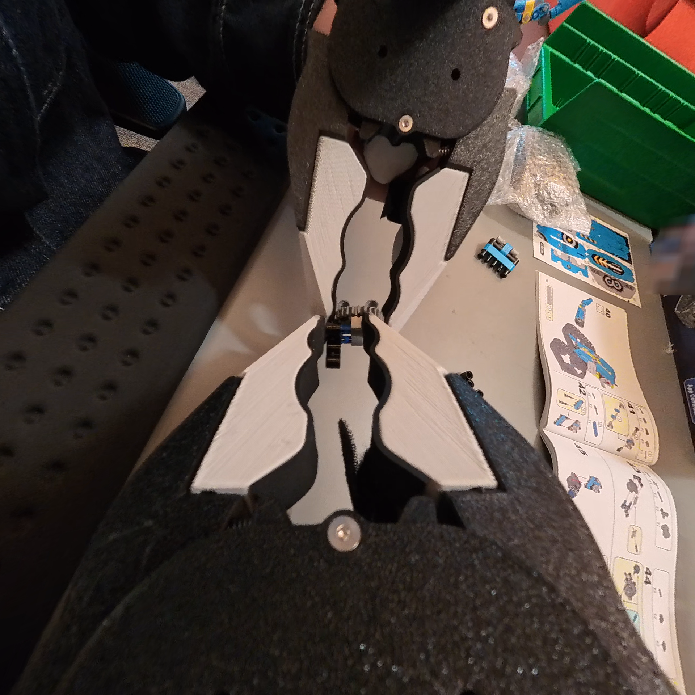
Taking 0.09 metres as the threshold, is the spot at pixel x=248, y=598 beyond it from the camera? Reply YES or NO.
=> NO.
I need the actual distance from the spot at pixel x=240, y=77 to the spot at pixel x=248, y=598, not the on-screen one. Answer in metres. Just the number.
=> 0.293
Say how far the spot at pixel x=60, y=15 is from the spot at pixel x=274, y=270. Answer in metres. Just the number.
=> 0.195
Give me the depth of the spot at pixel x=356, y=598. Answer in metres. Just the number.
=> 0.044
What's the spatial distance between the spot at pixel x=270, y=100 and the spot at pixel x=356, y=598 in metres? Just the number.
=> 0.288
